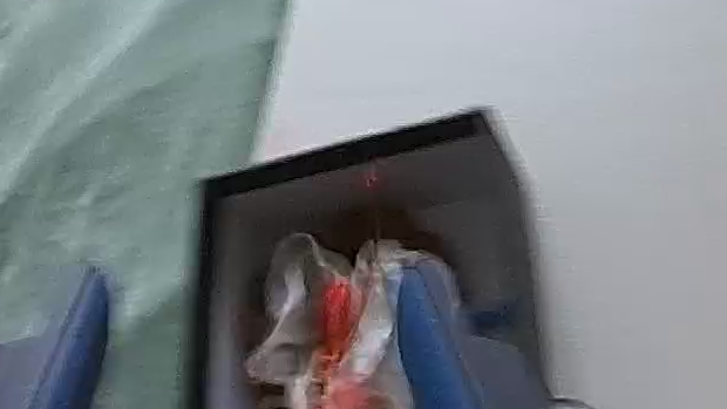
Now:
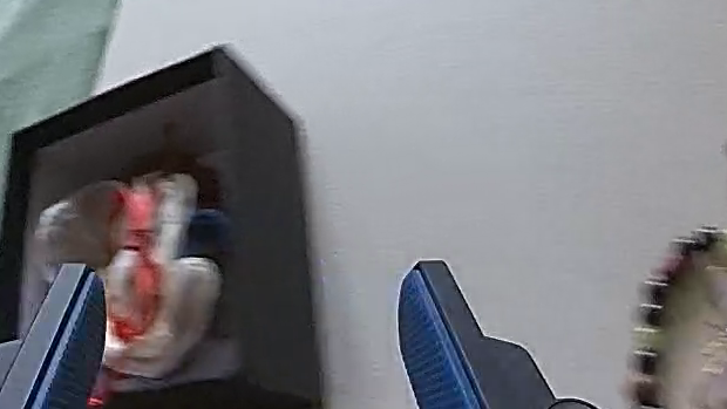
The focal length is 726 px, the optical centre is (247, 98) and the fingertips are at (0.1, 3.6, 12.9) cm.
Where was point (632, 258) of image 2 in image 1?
out of view
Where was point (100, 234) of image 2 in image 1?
[314, 312]
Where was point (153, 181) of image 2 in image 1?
[378, 256]
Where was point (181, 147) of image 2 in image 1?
[390, 200]
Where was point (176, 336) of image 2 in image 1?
out of view
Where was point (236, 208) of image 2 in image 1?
[488, 298]
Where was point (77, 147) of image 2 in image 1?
[274, 197]
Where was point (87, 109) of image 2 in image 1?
[300, 161]
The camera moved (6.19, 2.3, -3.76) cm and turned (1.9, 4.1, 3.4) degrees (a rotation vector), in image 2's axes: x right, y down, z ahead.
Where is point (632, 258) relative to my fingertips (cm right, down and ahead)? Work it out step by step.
In image 1: out of view, so can't triangulate
Depth ≈ 18.9 cm
Right of the camera ≈ 11.4 cm
Down from the camera ≈ 4.7 cm
Offset = (right, down, depth) − fingertips = (11.4, 4.7, 18.9) − (0.1, 3.6, 12.9) = (11.3, 1.1, 6.0) cm
Between the fingers? no
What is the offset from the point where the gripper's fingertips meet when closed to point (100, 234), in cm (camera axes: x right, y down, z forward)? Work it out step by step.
In image 1: (314, 312)
Lens distortion: small
Corrected for the turn = (314, 312) rotated by (-1.9, -4.1, -3.4) degrees = (276, 335)
Disparity in x = 276 − 100 = 176 px
Pixels from centre = 276 − 247 = 29 px
Depth = (focal length × move right − pixels from centre × move ahead) ÷ disparity = (726 × 6.19 − 29 × (-3.76)) ÷ 176 = (4493.94 − (-109.04)) ÷ 176 = 4602.98 ÷ 176 = 26.2 cm
Right of the camera ≈ -5.4 cm
Down from the camera ≈ 5.0 cm
Offset = (right, down, depth) − fingertips = (-5.4, 5.0, 26.2) − (0.1, 3.6, 12.9) = (-5.5, 1.4, 13.3) cm
Between the fingers? no
